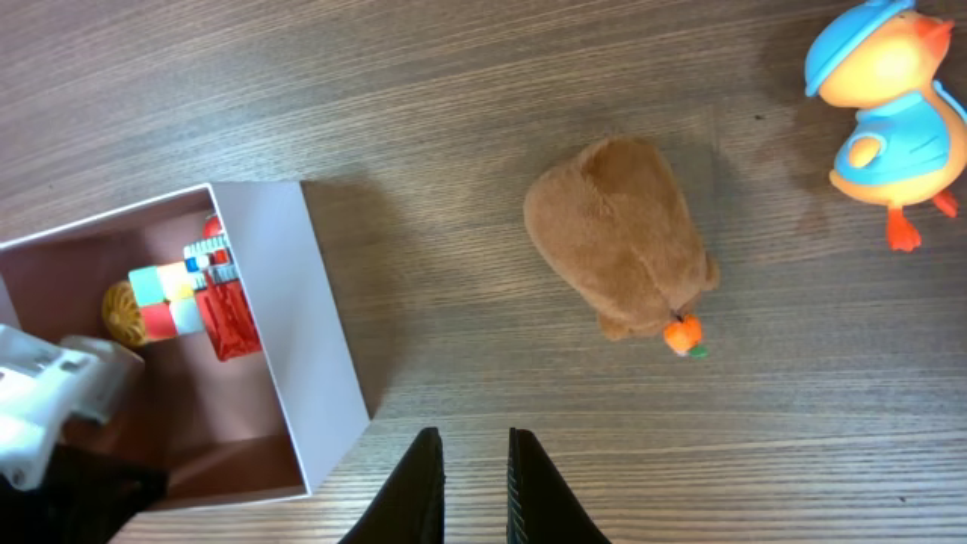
Operator: how wide would u say the plush seen at column 612, row 231 is
A rough figure will do. Reply in plain English.
Robot: About 7 cm across.
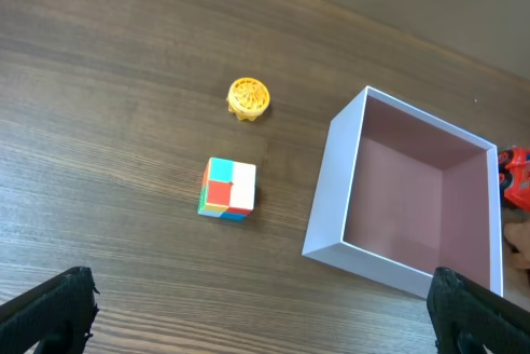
Operator: how wide would u say the round yellow spoked toy seen at column 249, row 95 is
A rough figure will do. Reply in plain English.
Robot: About 6 cm across.
